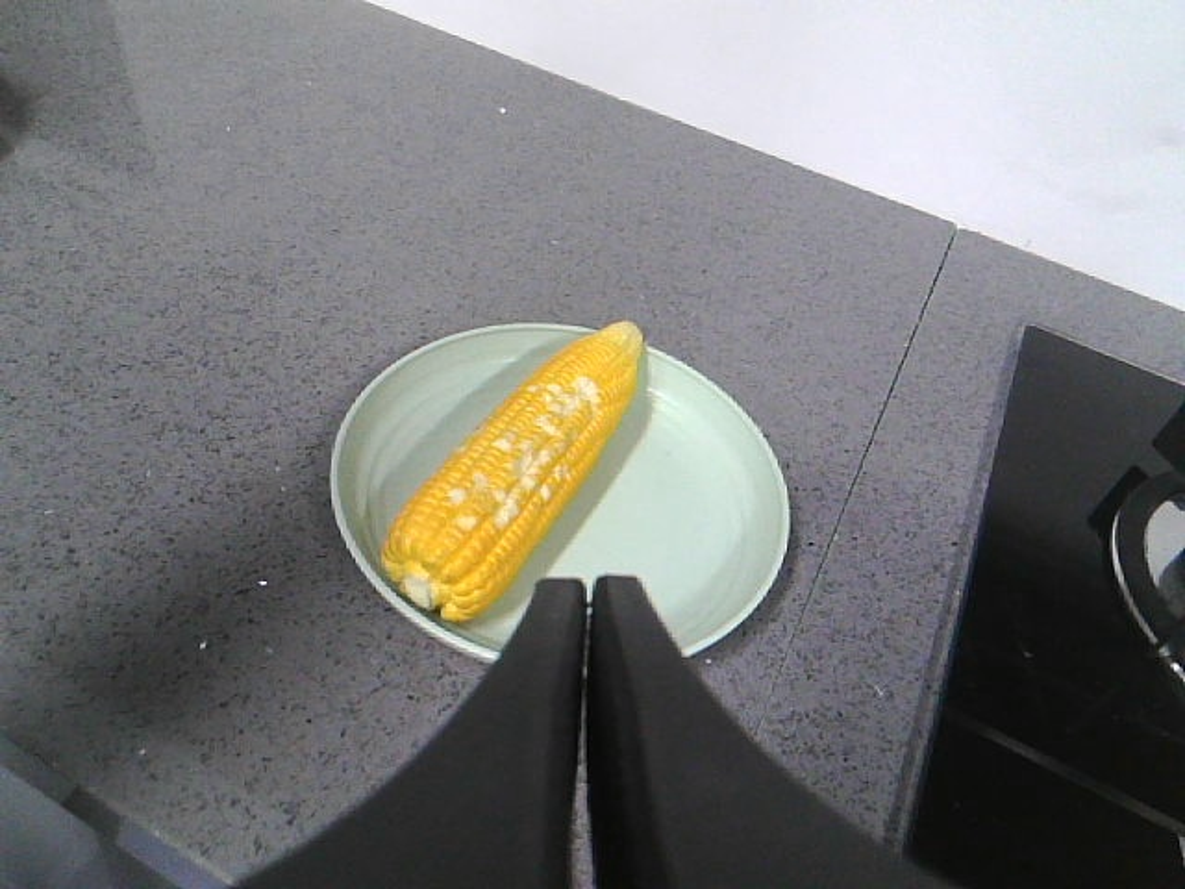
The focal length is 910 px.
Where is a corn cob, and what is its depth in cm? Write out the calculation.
Position in the image: (474, 519)
Opposite edges: (478, 429), (569, 497)
Apparent span = sqrt((569 - 478)**2 + (497 - 429)**2) = 114 px
Physical span ~ 4.7 cm
Distance = focal length * physical span / apparent span = 910 * 4.7 / 114 = 37.5 cm
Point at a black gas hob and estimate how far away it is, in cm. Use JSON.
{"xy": [1056, 773], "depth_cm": 35.8}
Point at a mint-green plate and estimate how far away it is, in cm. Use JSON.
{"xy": [680, 508], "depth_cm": 42.2}
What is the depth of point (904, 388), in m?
0.524
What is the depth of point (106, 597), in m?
0.350
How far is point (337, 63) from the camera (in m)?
0.692
